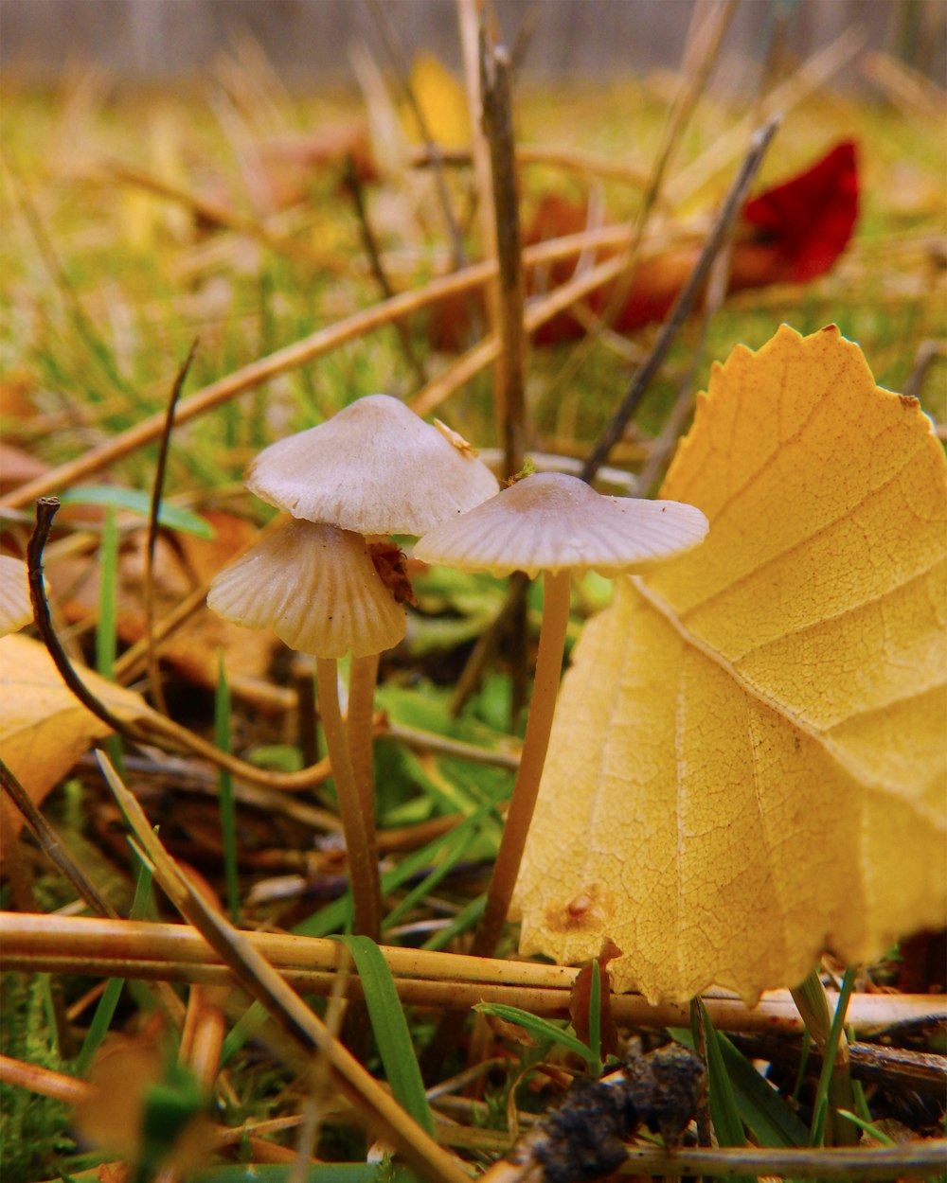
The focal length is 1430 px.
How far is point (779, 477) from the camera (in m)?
0.10
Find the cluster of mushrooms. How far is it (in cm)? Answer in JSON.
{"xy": [368, 583], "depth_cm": 9.9}
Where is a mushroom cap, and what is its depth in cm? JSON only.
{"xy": [563, 531], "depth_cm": 9.0}
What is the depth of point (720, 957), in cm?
9.1
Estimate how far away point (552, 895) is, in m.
0.10
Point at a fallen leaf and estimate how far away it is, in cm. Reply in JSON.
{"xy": [656, 283], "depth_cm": 18.8}
